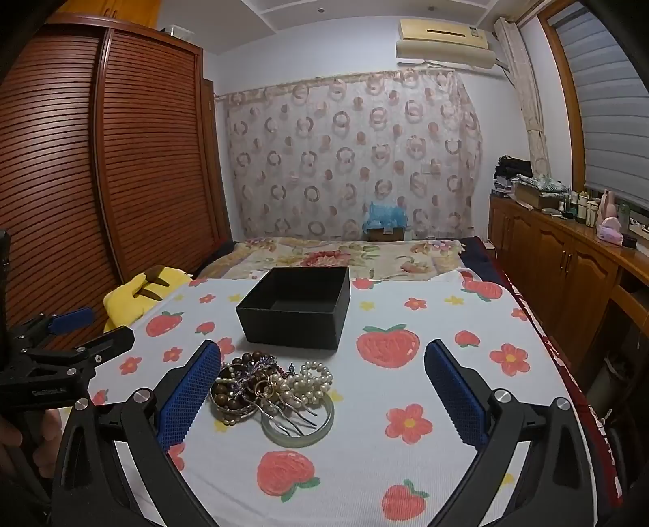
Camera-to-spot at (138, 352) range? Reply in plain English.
Estimated at 0.31 m.
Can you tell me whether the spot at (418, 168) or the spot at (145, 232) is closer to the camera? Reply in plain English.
The spot at (145, 232), by the look of it.
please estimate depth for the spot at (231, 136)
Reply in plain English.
Roughly 2.04 m from the viewpoint.
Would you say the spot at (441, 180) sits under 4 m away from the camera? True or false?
True.
